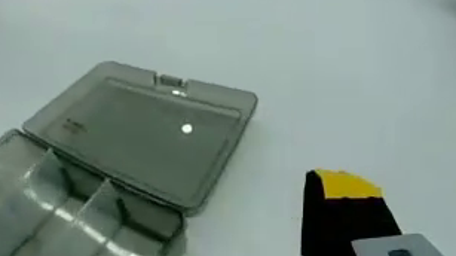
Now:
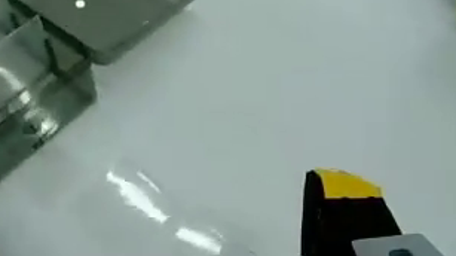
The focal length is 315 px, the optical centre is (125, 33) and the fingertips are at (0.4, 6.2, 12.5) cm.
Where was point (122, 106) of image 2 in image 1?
[217, 247]
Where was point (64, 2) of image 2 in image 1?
[119, 143]
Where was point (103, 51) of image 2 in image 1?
[194, 206]
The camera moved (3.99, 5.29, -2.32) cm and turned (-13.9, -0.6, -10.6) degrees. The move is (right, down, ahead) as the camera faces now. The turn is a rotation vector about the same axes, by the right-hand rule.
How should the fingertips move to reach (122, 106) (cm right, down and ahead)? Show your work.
In image 1: (217, 247)
Lens distortion: too large to triangulate
Estimated depth ≈ 21.7 cm
Right of the camera = (x − centre x) × depth / focal length = (122 − 125) × 21.7 / 315 = -0.2 cm
Down from the camera = (y − centre y) × depth / focal length = (106 − 33) × 21.7 / 315 = 5.0 cm
Offset = (right, down, depth) − fingertips = (-0.2, 5.0, 21.7) − (0.4, 6.2, 12.5) = (-0.6, -1.2, 9.2) cm
Between the fingers? no
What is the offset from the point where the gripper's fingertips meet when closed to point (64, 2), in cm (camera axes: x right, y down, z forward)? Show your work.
In image 1: (119, 143)
Lens distortion: too large to triangulate
Estimated depth ≈ 26.8 cm
Right of the camera = (x − centre x) × depth / focal length = (64 − 125) × 26.8 / 315 = -5.2 cm
Down from the camera = (y − centre y) × depth / focal length = (2 − 33) × 26.8 / 315 = -2.6 cm
Offset = (right, down, depth) − fingertips = (-5.2, -2.6, 26.8) − (0.4, 6.2, 12.5) = (-5.6, -8.8, 14.3) cm
Between the fingers? no
